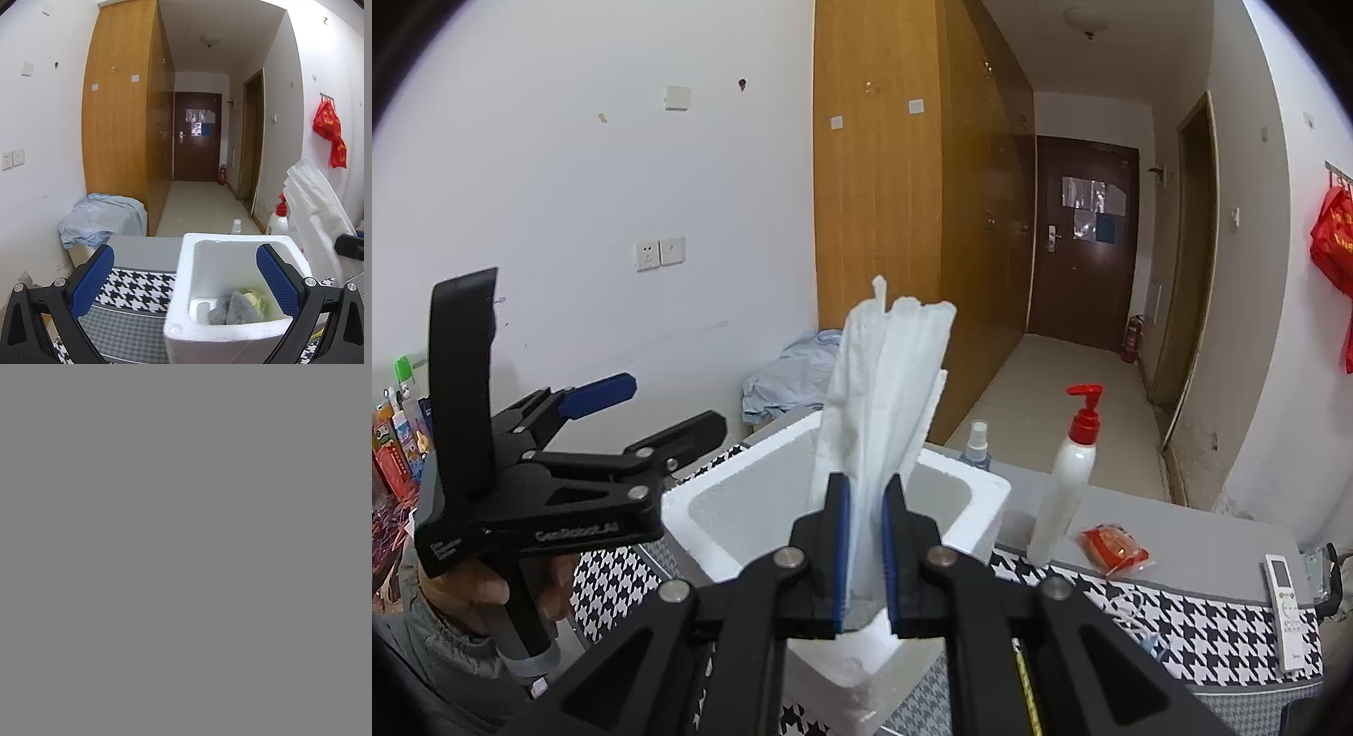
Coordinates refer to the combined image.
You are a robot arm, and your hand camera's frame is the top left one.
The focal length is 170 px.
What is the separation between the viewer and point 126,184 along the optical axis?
1.394 meters

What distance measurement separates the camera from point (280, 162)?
153.1 centimetres

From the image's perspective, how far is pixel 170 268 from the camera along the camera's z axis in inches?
15.26

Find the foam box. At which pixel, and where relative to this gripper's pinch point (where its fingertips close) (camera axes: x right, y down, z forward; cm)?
(180, 283), offset (-0.3, 6.3, 3.3)

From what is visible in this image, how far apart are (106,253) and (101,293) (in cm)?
30.1

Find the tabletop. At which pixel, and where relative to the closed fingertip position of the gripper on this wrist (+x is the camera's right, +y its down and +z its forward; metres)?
(138,246), offset (-0.130, 0.145, 0.344)

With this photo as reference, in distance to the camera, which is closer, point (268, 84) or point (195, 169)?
point (268, 84)

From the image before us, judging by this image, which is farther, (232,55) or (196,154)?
(196,154)

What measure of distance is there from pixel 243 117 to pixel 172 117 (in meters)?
1.508

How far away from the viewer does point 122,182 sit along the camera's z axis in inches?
54.73

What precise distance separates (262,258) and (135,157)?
1330 mm

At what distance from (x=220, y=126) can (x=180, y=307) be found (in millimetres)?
3852

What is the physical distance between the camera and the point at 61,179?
1.046m

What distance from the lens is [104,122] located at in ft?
4.120

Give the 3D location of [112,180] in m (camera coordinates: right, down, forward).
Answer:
(-0.589, -0.015, 1.388)

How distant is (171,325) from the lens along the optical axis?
4.27 inches

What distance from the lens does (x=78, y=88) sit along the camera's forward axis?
3.584 feet

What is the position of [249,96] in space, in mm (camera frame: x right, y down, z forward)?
(1079, -1390, 2381)

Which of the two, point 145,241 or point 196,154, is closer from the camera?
point 145,241
